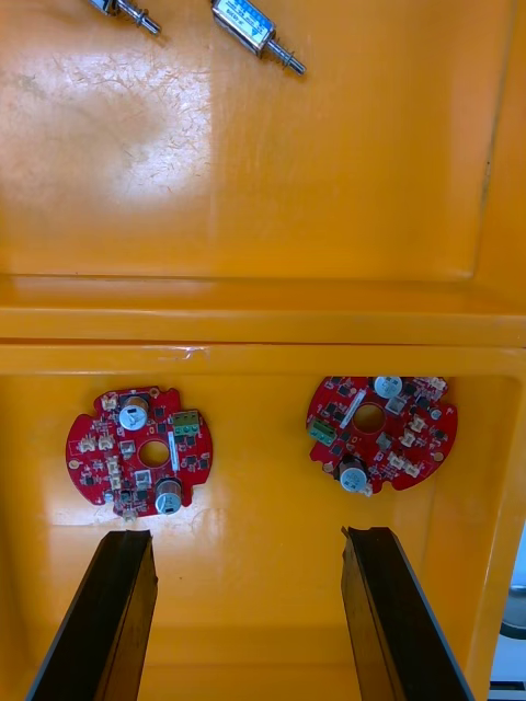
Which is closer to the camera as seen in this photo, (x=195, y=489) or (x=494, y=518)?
(x=494, y=518)

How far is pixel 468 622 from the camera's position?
0.253 metres

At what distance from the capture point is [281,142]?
0.236 m

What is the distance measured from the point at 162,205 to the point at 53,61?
9.0 centimetres

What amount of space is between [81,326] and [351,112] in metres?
0.180

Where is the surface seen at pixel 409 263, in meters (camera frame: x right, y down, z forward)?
(0.092, -0.045, 0.253)

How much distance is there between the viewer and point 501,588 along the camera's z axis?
24.0 cm

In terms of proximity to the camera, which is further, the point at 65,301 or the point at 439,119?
the point at 439,119

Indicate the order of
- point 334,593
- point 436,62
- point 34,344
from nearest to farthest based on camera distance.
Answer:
point 34,344
point 436,62
point 334,593

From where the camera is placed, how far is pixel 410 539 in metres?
0.308

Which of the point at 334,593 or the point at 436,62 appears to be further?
the point at 334,593

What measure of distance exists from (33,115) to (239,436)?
22.2 centimetres

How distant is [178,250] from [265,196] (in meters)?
0.059

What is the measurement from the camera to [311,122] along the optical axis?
23.3 centimetres

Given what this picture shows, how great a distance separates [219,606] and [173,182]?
0.304 m

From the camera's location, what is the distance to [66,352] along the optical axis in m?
0.197

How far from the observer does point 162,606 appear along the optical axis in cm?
32.4

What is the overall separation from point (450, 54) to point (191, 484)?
29.5 cm

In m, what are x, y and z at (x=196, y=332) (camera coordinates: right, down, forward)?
(-0.026, -0.003, 0.200)

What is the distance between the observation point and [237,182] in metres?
0.241

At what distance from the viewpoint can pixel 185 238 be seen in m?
0.249

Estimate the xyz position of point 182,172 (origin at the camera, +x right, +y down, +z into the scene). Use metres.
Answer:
(-0.039, -0.093, 0.239)

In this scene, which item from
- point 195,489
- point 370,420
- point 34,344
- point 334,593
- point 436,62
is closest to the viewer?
point 34,344
